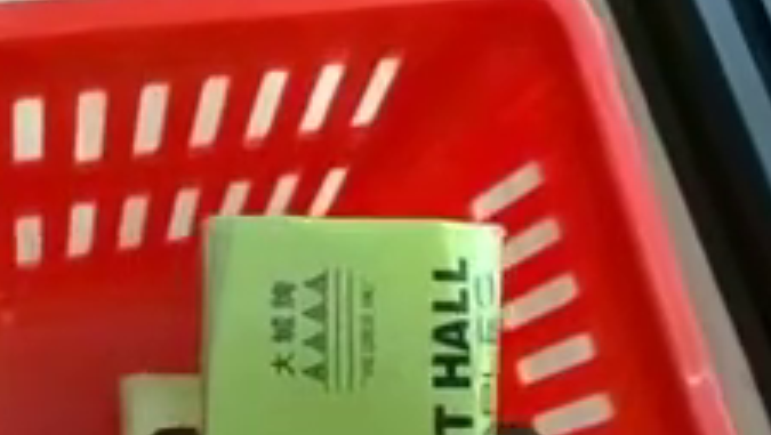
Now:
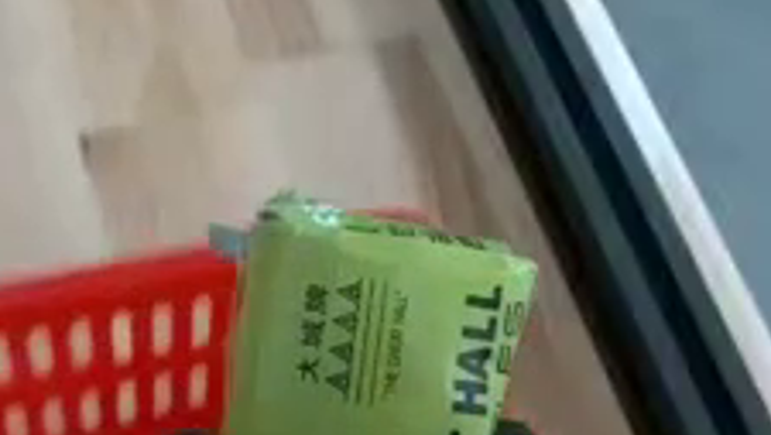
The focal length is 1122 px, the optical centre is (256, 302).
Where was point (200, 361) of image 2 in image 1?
[190, 176]
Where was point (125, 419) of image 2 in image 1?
[77, 253]
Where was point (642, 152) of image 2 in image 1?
out of view
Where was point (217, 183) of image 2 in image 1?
out of view
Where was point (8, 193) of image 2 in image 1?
out of view
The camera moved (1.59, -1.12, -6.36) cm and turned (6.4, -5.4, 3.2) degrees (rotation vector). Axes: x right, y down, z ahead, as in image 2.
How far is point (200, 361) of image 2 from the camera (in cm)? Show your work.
Same point in image 1: (190, 176)
Lens distortion: small
With the camera's turn undone = (190, 176) rotated by (-6.4, 5.4, -3.2) degrees = (293, 303)
Disparity in x = 293 − 200 = 93 px
Pixels from centre = 293 − 256 = 37 px
Depth = (focal length × move right − pixels from centre × move ahead) / disparity = (1122 × 1.59 − 37 × (-6.36)) / 93 = (1783.98 − (-235.32)) / 93 = 2019.3 / 93 = 21.7 cm
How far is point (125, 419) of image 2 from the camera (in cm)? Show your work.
Same point in image 1: (77, 253)
Lens distortion: small
With the camera's turn undone = (77, 253) rotated by (-6.4, 5.4, -3.2) degrees = (185, 385)
Disparity in x = 185 − 125 = 60 px
Pixels from centre = 185 − 256 = -71 px
Depth = (focal length × move right − pixels from centre × move ahead) / disparity = (1122 × 1.59 − (-71) × (-6.36)) / 60 = (1783.98 − 451.56) / 60 = 1332.42 / 60 = 22.2 cm
